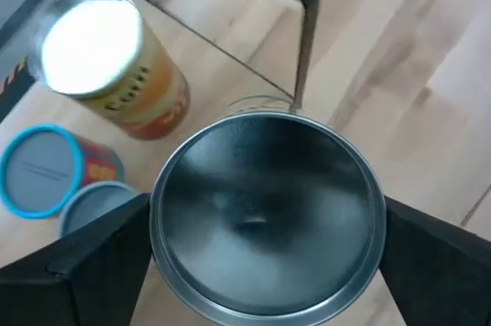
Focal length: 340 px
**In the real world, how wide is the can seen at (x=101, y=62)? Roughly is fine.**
About 6 centimetres across.

